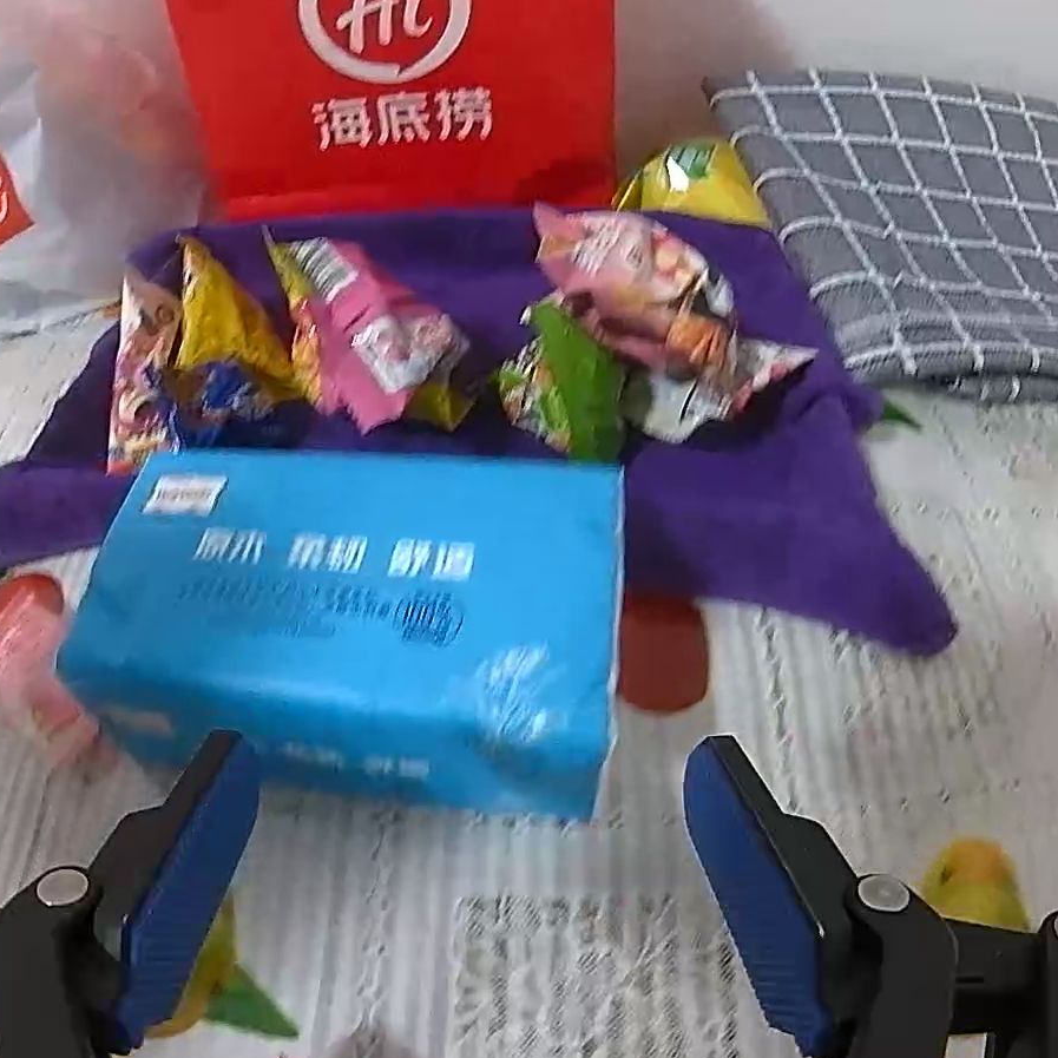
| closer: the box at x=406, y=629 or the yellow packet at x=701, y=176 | The box. |
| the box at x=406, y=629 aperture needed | 9.8 cm. |
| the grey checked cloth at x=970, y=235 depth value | 31.9 cm. |
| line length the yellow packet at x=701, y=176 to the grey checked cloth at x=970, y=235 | 16.7 cm. |
